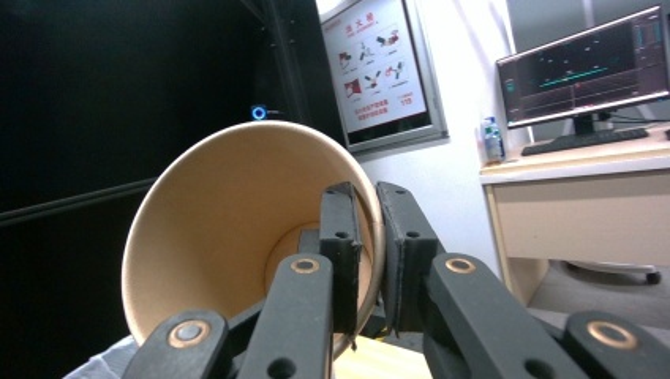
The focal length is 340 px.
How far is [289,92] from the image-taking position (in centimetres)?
168.1

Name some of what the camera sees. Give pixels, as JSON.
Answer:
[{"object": "cup", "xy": [237, 237]}]

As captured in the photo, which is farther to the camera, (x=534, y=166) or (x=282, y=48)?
(x=282, y=48)

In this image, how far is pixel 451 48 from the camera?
1.441m

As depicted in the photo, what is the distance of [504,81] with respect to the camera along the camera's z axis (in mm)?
1715

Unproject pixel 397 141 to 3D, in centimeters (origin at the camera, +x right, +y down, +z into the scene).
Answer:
(32.3, -24.8, 173.6)

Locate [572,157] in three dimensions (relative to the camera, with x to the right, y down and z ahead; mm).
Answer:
(930, -129, 1322)

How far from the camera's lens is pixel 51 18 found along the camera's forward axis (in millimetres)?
1132

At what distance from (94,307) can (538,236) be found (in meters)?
1.729

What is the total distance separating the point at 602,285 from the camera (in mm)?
1704

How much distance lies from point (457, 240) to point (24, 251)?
5.531 ft

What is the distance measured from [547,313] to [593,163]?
2.566 feet

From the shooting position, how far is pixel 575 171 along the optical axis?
4.123ft

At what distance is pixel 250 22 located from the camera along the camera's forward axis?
5.439 feet

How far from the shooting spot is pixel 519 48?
189.1cm

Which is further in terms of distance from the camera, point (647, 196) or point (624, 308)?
point (624, 308)

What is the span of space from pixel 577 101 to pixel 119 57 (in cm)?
191.3

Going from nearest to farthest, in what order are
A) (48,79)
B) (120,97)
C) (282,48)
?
(48,79) < (120,97) < (282,48)
